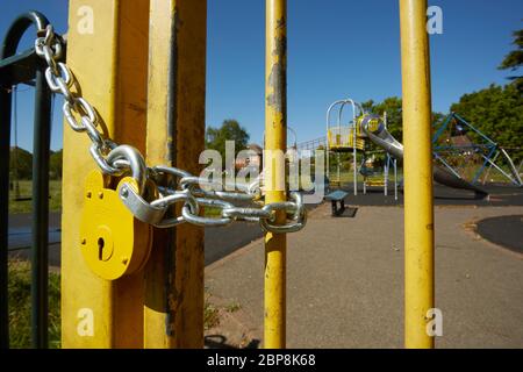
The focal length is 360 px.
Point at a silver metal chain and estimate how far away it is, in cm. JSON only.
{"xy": [158, 177], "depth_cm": 38.1}
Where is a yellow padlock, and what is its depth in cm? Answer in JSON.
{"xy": [112, 230], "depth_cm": 39.1}
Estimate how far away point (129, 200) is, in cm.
36.6
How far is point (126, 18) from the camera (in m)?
0.419
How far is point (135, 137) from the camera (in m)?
0.433
